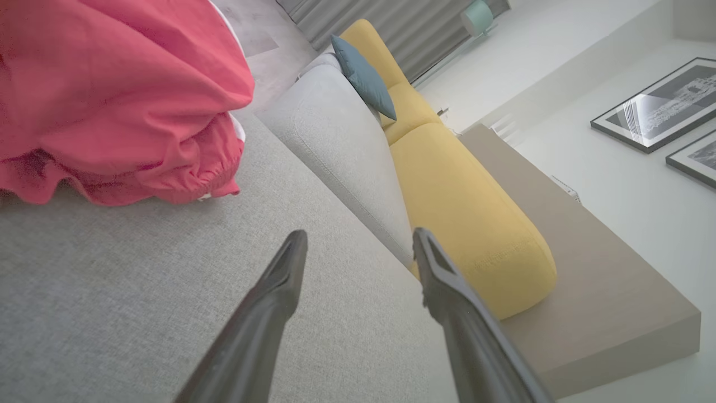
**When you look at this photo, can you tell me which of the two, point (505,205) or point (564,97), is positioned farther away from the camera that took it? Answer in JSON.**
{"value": "point (564,97)"}

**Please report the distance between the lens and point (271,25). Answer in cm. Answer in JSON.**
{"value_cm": 221.1}

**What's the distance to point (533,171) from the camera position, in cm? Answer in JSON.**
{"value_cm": 126.4}

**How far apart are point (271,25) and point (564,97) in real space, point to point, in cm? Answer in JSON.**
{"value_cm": 227.2}

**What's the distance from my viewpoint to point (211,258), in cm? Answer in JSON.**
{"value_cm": 20.7}

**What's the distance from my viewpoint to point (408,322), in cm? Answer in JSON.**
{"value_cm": 41.8}

